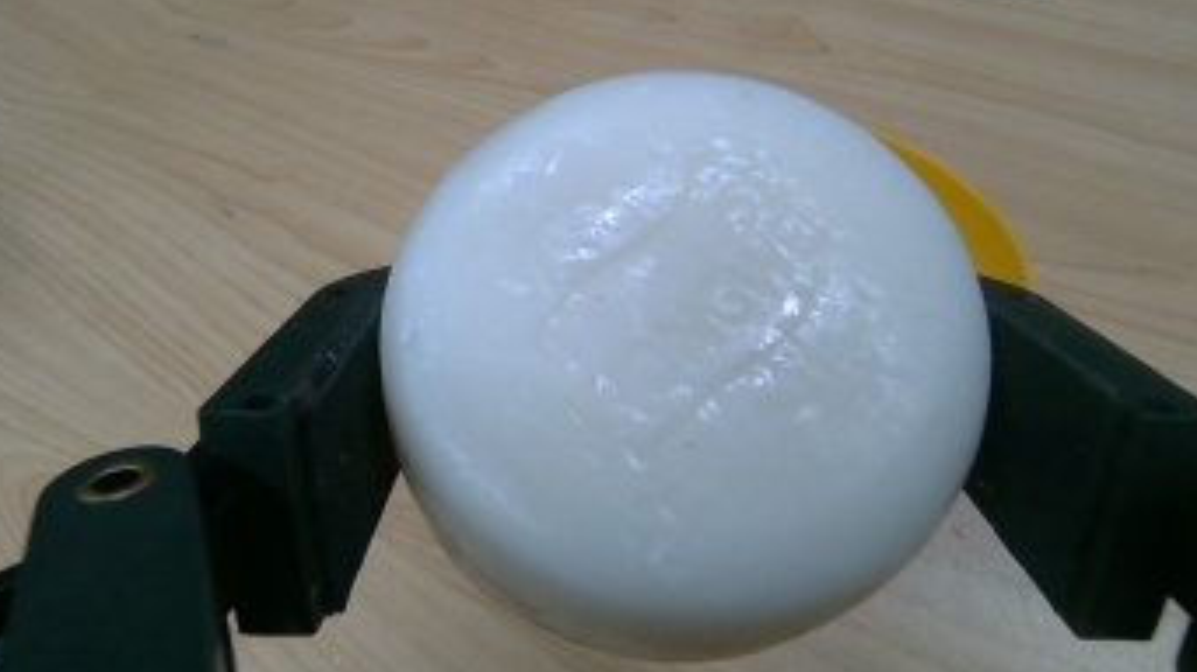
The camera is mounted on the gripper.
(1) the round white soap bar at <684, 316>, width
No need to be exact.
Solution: 6 cm, roughly.
